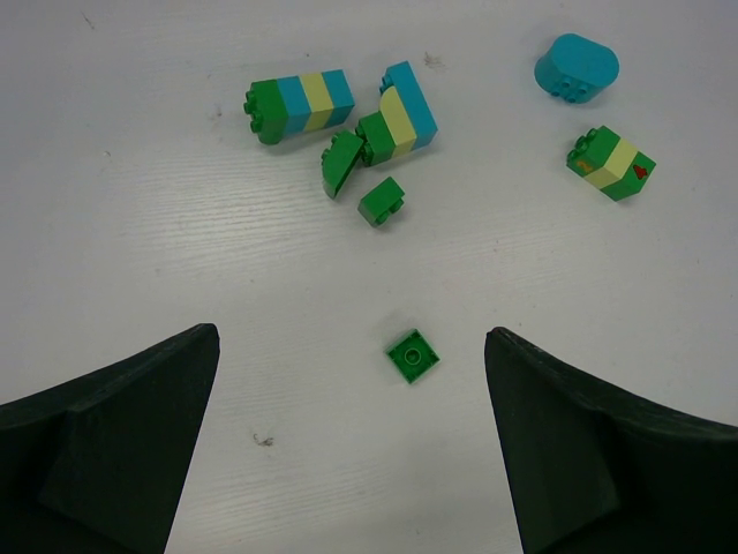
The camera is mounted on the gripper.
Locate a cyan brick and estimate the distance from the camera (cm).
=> <575, 67>, 37.6 cm
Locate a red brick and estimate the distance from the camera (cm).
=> I can't tell, because I don't see any red brick.
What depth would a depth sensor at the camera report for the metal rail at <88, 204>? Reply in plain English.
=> I can't tell, because I don't see any metal rail.
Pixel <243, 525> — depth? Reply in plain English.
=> The depth of pixel <243, 525> is 35.4 cm.
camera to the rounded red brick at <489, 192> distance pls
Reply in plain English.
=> There isn't a rounded red brick in this view.
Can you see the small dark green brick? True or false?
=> True
